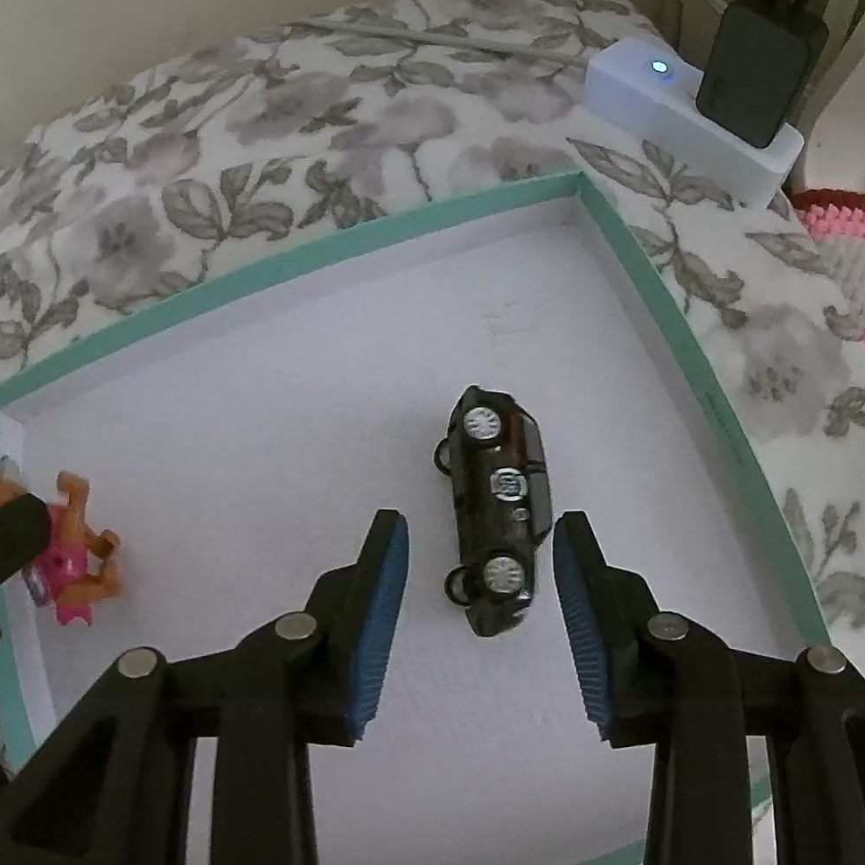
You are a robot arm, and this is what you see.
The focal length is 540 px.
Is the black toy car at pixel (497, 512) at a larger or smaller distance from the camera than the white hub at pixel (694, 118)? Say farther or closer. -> Closer.
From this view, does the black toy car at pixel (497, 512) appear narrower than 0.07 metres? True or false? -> True.
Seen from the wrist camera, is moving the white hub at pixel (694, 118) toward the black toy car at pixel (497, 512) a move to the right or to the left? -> Left.
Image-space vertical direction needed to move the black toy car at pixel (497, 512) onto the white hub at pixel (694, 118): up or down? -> Up.
